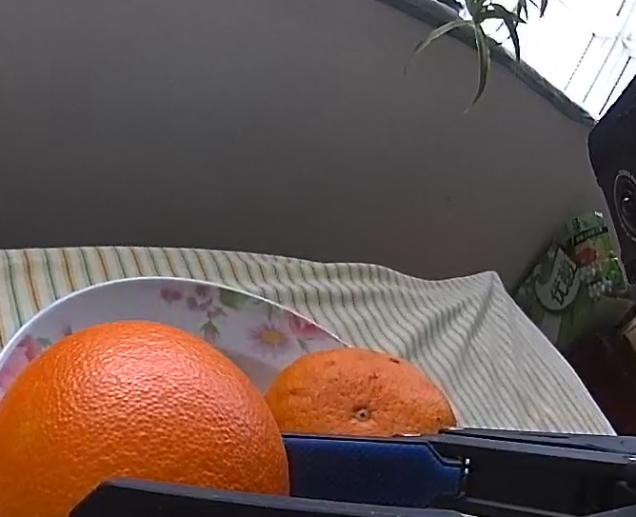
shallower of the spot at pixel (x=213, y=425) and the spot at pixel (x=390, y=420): the spot at pixel (x=213, y=425)
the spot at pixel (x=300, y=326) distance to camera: 0.26 meters
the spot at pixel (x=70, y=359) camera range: 0.10 meters
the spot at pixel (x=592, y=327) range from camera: 0.83 meters
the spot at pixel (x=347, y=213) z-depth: 0.61 meters
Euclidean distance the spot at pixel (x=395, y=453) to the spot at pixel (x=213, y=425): 0.06 meters
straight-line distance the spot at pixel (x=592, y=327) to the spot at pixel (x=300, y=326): 0.73 meters
